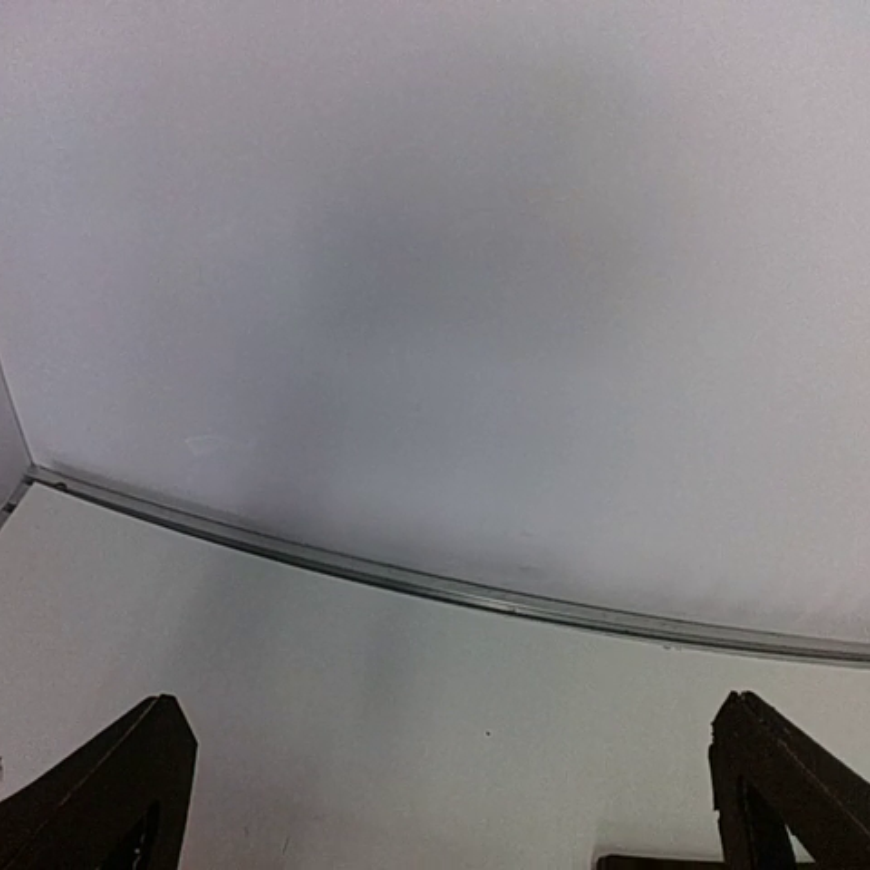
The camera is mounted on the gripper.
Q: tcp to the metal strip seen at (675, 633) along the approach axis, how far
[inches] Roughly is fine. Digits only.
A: 10
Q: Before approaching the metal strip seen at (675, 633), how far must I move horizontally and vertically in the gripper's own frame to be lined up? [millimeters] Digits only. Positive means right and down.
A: (165, 228)
